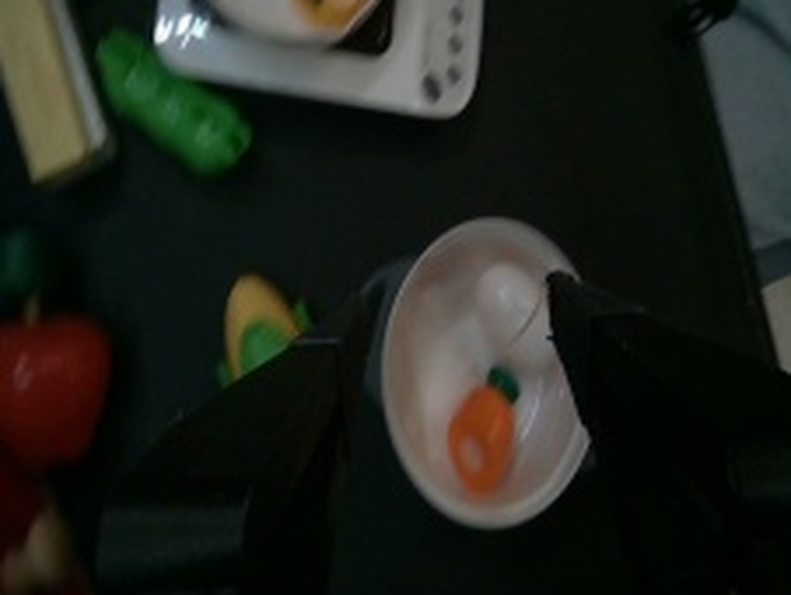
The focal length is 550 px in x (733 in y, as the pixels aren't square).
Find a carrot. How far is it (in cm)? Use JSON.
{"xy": [488, 439], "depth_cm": 28.5}
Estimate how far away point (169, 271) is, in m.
0.302
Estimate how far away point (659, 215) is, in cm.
37.1
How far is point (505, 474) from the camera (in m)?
0.283
